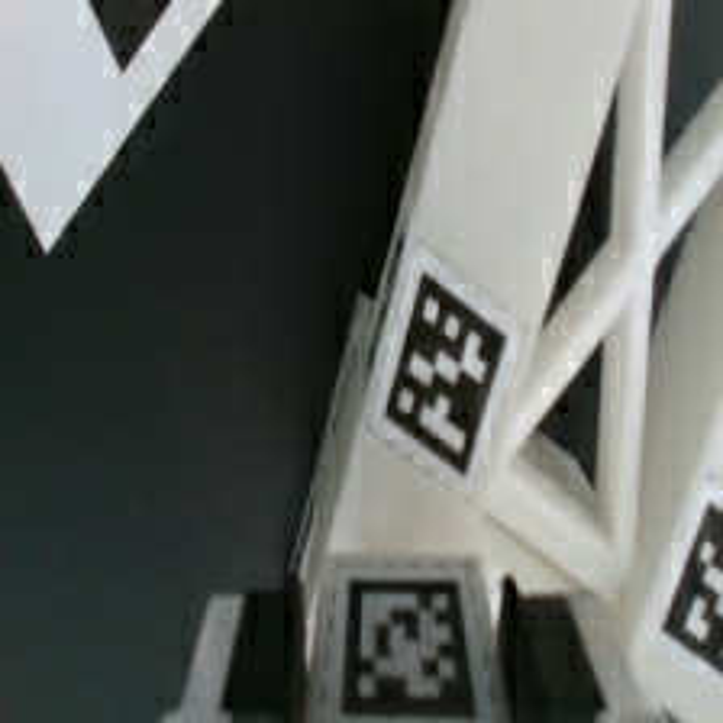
Q1. Roughly how far is the spot at x=405, y=459 from the spot at x=540, y=534 in the actual scene?
A1. 3.7 cm

Q2. Is the spot at x=204, y=447 more distant from the camera than 11 cm?
A2. Yes

Q3. How much extra distance from the camera does the spot at x=388, y=85 have compared with the spot at x=634, y=511?
A3. 7.4 cm

Q4. Guess how far the spot at x=563, y=266 is from the lens.
A4. 20.8 cm

Q5. What's the z-distance of the spot at x=692, y=359 from the camera?
A5. 12.2 cm

Q6. How far does the camera sit from the spot at x=405, y=459?
A6. 11.3 cm

Q7. I'd like the distance from the camera to the spot at x=540, y=534.
A7. 12.3 cm

